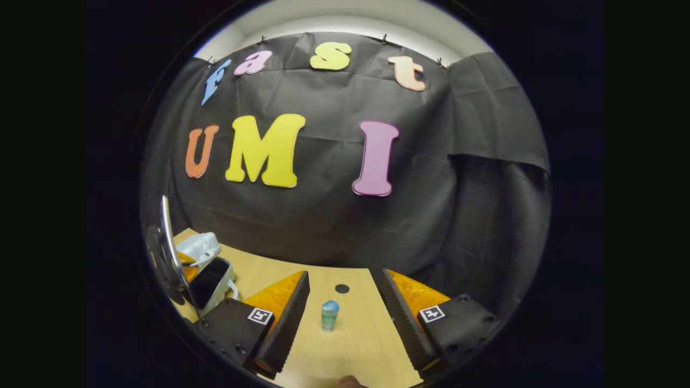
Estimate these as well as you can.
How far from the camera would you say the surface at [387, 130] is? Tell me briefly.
The camera is separated from the surface at [387, 130] by 61.5 centimetres.
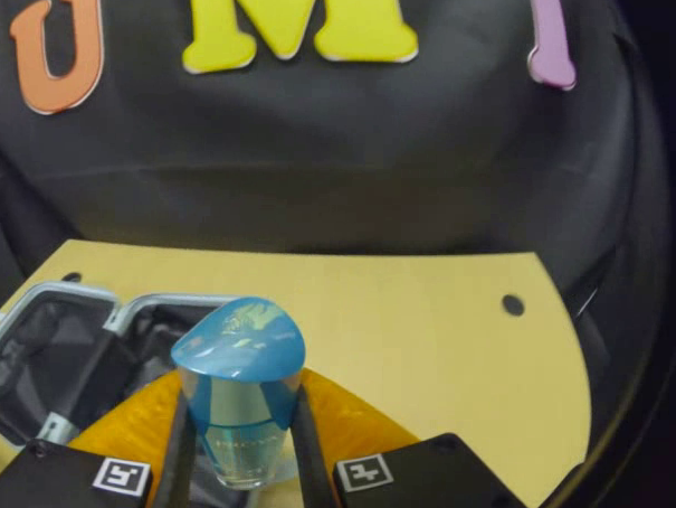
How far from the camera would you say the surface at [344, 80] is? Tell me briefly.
The camera is separated from the surface at [344, 80] by 49.6 centimetres.
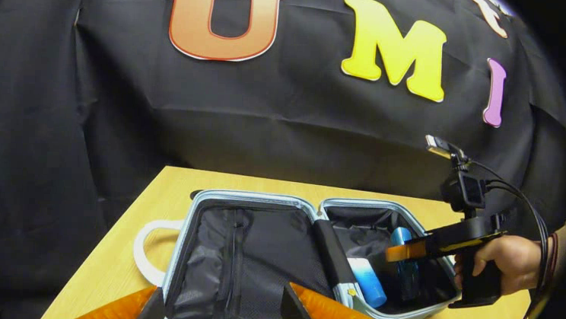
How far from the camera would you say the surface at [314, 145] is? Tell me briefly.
The camera is separated from the surface at [314, 145] by 64.0 centimetres.
